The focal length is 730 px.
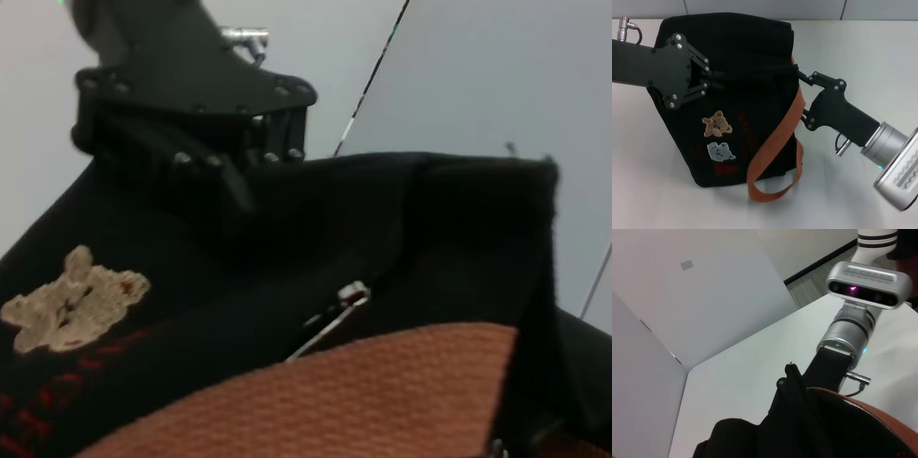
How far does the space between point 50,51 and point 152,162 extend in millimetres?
550

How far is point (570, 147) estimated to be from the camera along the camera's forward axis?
26.77 inches

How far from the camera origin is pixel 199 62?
278mm

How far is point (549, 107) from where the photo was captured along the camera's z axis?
717mm

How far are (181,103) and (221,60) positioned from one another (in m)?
0.034

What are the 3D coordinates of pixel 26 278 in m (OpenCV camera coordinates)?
(-0.088, 0.016, 0.236)

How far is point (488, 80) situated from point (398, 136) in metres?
0.125

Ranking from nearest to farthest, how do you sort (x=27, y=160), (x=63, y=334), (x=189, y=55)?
(x=63, y=334)
(x=189, y=55)
(x=27, y=160)

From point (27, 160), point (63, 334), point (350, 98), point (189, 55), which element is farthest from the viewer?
point (350, 98)

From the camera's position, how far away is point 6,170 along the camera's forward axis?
73.7 cm

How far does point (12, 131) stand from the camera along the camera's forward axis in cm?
73.2

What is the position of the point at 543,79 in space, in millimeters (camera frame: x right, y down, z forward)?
(241, -152, 738)

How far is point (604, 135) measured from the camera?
2.156 feet

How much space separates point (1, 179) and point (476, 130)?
0.484 metres

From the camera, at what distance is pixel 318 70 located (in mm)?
910

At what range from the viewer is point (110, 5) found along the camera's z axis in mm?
302

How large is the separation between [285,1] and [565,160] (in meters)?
0.383

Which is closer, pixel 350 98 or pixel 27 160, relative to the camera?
pixel 27 160

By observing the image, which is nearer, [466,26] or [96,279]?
[96,279]

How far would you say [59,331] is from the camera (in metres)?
0.224

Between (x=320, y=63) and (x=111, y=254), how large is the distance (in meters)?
0.709

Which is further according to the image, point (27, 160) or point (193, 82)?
point (27, 160)

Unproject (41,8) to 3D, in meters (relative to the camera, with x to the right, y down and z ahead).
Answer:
(-0.251, -0.209, 0.721)
